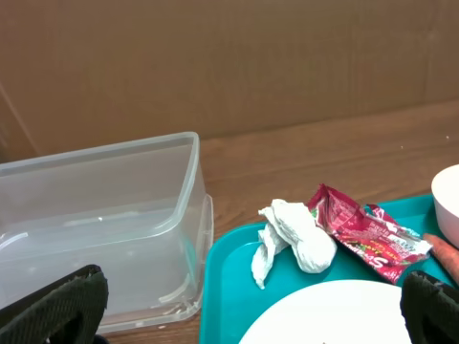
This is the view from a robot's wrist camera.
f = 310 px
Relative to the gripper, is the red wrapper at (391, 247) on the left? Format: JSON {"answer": false}
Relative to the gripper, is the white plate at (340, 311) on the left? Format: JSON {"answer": false}
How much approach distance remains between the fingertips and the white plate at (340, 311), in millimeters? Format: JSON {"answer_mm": 102}
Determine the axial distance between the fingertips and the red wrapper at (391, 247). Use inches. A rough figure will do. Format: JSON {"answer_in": 6}
